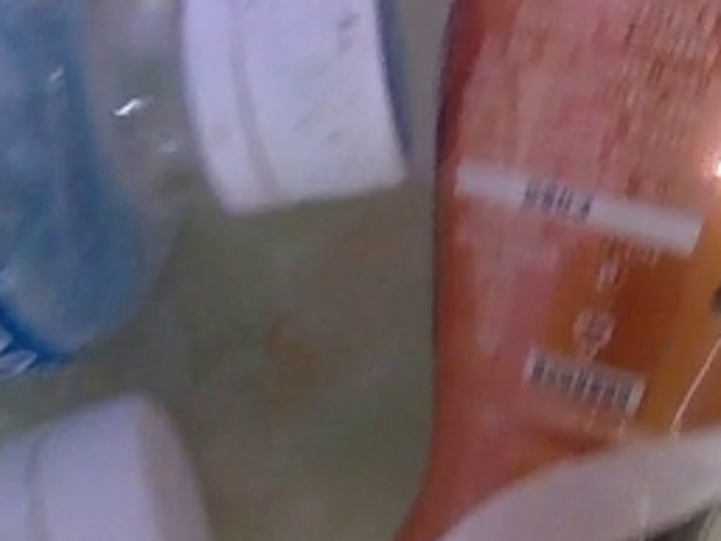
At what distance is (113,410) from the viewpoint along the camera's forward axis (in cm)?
14.2

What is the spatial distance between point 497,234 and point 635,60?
0.023 meters

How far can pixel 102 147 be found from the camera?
12.5cm

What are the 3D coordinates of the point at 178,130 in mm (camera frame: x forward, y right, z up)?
(124, -20, 15)

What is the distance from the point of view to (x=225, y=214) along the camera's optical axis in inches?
6.59

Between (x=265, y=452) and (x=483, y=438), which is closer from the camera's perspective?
(x=483, y=438)

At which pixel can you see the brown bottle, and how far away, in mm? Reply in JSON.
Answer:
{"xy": [685, 175], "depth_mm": 104}

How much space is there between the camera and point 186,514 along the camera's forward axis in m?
0.145

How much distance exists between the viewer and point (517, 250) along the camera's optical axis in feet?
0.374

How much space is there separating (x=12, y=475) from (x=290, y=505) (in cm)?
4.1

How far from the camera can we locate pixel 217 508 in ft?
0.531

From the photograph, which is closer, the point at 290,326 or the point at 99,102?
the point at 99,102

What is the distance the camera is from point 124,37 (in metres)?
0.123

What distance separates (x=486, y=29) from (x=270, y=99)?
0.024 m

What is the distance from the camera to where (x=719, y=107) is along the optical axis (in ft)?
0.334

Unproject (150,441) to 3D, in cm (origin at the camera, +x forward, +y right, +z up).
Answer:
(14.1, -2.6, -2.1)

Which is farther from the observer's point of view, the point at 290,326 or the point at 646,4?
the point at 290,326

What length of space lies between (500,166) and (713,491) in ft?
0.139
